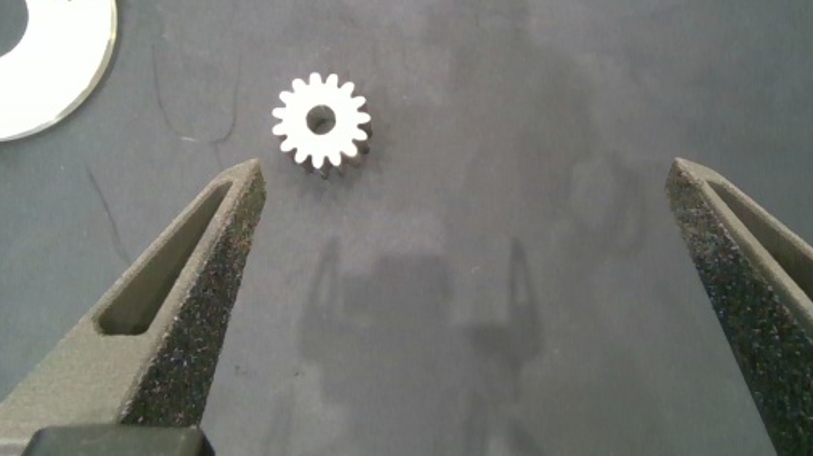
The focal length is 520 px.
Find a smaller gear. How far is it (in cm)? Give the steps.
Pixel: (322, 129)
Edges: (303, 80), (341, 167)
Size in the image = sqrt((341 - 303)^2 + (167 - 80)^2) = 95 px
Actual size ≈ 5.0 cm
Depth = focal length * actual size / size in the image = 520 * 5.0 / 95 = 27.4 cm
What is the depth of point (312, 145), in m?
0.269
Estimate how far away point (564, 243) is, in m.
0.298
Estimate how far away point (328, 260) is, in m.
0.292
